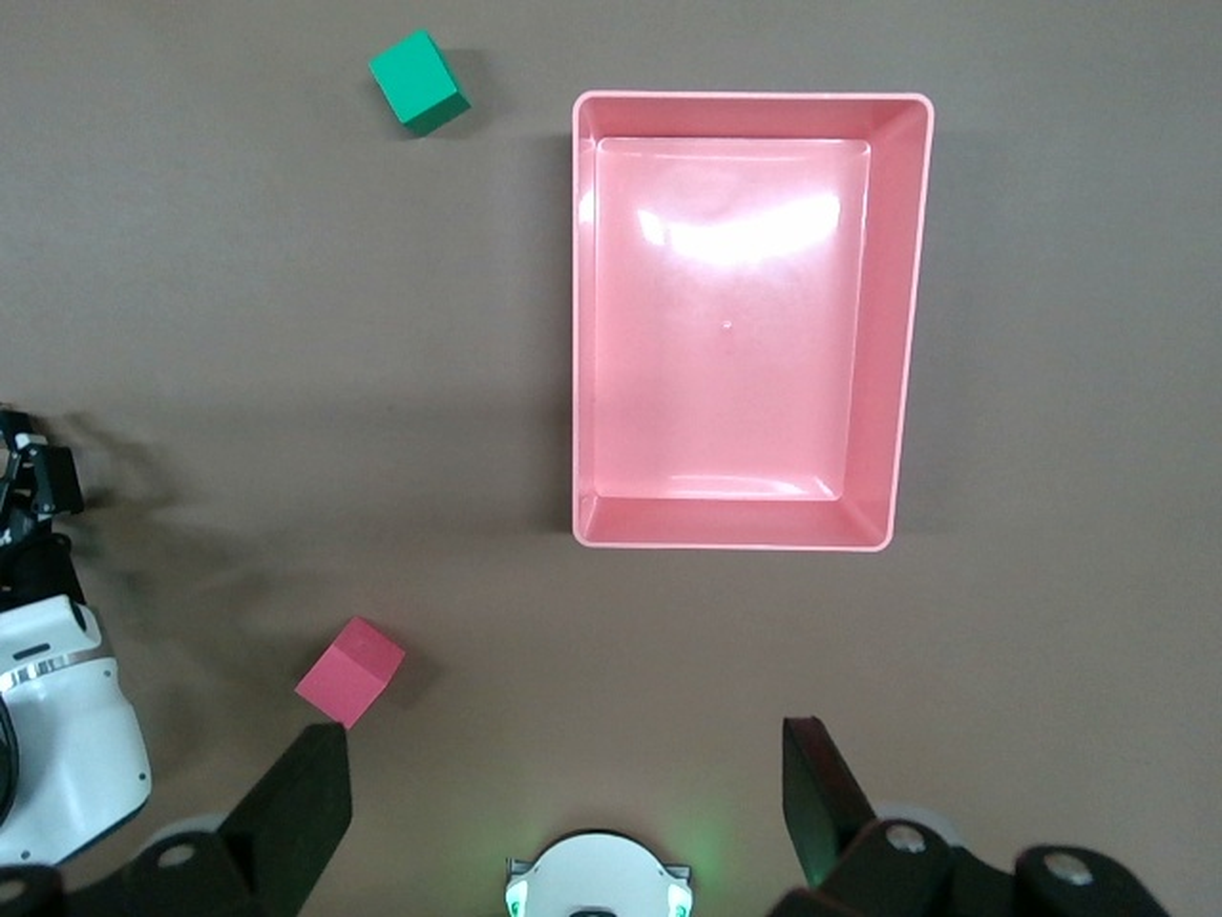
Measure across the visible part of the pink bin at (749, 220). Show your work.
Actual size ~ 32.8 cm
Edge pixels: (750, 546), (753, 94)
Size in pixels = sqrt((753 - 750)**2 + (546 - 94)**2) = 452 px
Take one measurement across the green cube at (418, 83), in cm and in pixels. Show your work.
Actual size ~ 4.9 cm
Edge pixels: (390, 101), (447, 67)
Size in pixels = sqrt((447 - 390)**2 + (101 - 67)**2) = 66 px
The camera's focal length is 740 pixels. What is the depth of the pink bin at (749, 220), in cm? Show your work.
Depth = focal length * actual size / size in pixels = 740 * 32.8 / 452 = 53.7 cm
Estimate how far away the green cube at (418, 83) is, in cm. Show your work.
Depth = focal length * actual size / size in pixels = 740 * 4.9 / 66 = 54.9 cm
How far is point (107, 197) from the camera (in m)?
0.61
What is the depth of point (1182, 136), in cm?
57.1
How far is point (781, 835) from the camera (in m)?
0.74
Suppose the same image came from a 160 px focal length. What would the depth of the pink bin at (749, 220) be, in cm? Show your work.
Depth = focal length * actual size / size in pixels = 160 * 32.8 / 452 = 11.6 cm
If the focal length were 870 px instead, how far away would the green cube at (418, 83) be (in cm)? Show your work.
Depth = focal length * actual size / size in pixels = 870 * 4.9 / 66 = 64.6 cm
